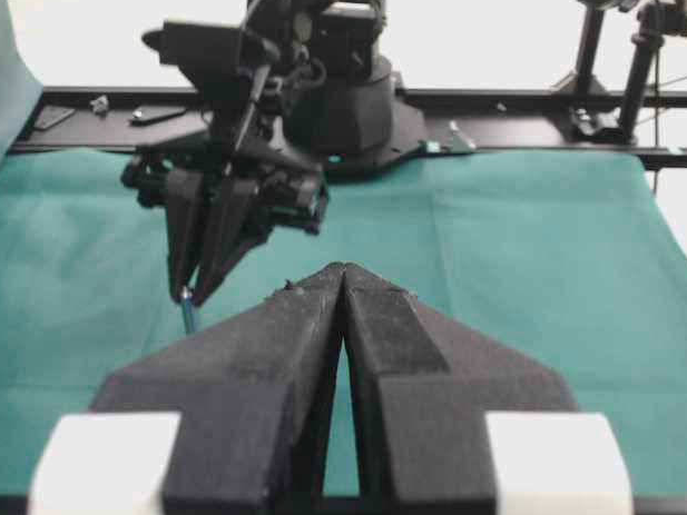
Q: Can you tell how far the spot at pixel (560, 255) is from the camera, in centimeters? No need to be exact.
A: 57 cm
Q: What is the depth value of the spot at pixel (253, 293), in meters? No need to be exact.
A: 0.53 m
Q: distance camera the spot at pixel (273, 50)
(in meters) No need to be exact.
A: 0.40 m
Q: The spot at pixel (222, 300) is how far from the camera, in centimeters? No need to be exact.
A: 51 cm
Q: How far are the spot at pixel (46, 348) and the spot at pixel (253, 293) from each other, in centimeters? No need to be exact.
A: 15 cm
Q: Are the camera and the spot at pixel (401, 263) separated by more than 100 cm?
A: No
